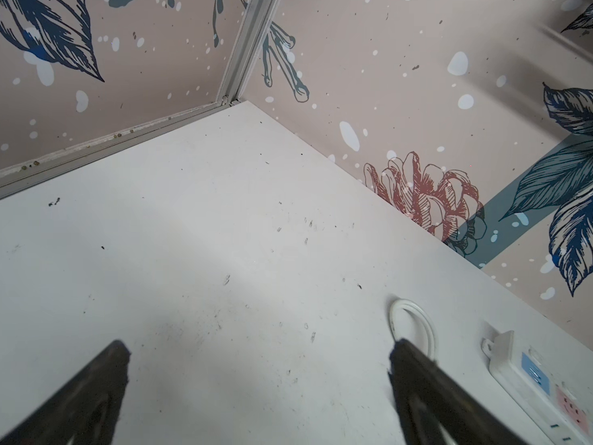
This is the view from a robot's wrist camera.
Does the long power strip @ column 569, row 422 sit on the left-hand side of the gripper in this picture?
no
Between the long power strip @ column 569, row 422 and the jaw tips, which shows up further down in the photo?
the long power strip @ column 569, row 422
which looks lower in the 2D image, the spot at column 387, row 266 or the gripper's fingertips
the gripper's fingertips
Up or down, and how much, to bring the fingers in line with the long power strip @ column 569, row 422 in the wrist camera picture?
25.0 centimeters down
